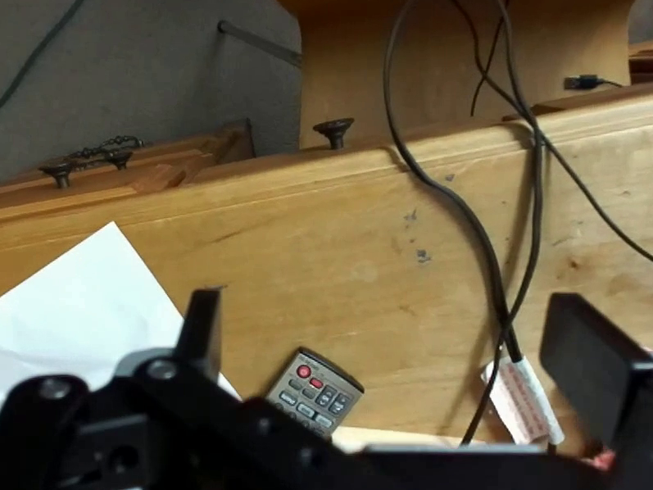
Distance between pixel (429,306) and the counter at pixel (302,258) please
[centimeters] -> 8.6
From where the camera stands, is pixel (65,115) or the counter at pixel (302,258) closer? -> counter at pixel (302,258)
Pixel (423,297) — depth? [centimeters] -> 38.5
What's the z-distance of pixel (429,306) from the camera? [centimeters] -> 38.7
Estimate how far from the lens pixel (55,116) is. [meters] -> 1.044
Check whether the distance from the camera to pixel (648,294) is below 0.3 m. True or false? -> False.
